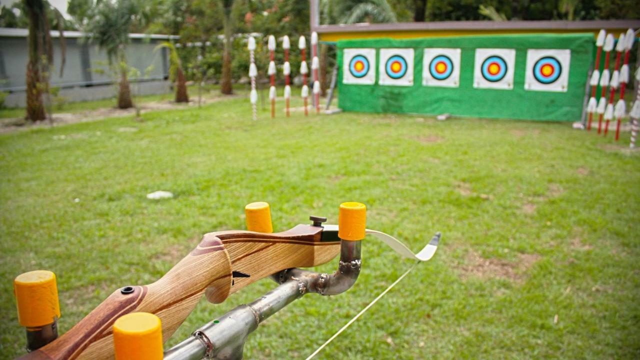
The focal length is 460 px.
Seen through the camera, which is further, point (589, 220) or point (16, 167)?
point (16, 167)

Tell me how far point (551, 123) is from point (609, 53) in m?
1.40

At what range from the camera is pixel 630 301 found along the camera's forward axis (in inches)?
94.0

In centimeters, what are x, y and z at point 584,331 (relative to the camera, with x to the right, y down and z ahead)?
(124, 71, 215)

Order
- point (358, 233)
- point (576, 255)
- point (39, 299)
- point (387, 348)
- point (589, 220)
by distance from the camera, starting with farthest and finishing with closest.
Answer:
point (589, 220) > point (576, 255) > point (387, 348) > point (358, 233) > point (39, 299)

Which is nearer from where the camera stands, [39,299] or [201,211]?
[39,299]

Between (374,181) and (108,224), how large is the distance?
7.80ft

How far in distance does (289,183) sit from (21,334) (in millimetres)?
2591

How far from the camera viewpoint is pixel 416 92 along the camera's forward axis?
8812 mm

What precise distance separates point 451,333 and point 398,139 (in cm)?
454

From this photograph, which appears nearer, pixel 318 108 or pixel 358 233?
pixel 358 233

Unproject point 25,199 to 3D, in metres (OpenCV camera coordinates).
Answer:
(-2.69, 0.18, 4.19)

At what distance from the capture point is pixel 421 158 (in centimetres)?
541

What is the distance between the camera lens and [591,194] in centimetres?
402

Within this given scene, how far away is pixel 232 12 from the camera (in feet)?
45.2

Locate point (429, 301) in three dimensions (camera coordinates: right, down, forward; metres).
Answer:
(0.58, 0.64, 2.42)

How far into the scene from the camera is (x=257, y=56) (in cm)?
1445

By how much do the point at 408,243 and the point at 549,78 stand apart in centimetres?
611

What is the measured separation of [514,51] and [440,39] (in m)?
1.31

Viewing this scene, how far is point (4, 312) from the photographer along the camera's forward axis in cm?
239

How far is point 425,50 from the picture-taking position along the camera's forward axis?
8.68m

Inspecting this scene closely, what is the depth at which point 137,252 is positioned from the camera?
299cm

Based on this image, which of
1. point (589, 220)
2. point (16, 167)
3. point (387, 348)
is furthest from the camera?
point (16, 167)
